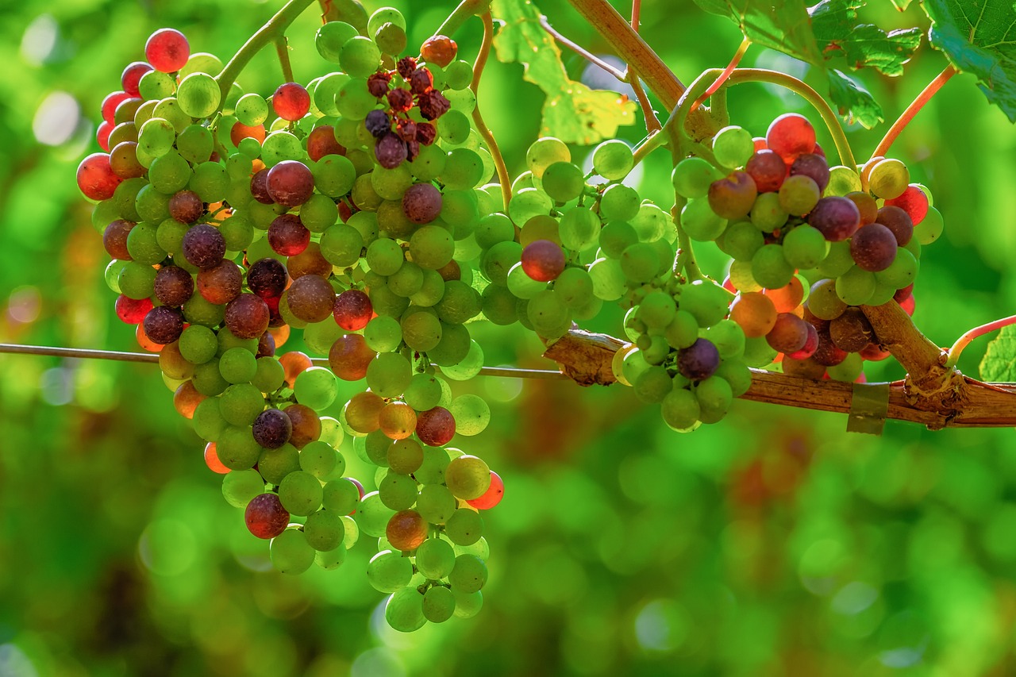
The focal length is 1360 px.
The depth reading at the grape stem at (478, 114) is 0.462 m.
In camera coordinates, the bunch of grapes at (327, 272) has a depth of 0.430 m.
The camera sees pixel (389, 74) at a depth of 0.410 m.
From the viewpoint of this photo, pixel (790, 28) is 0.410 m away.
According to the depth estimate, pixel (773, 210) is 0.394 m from the camera.
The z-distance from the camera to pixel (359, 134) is 0.411 m.
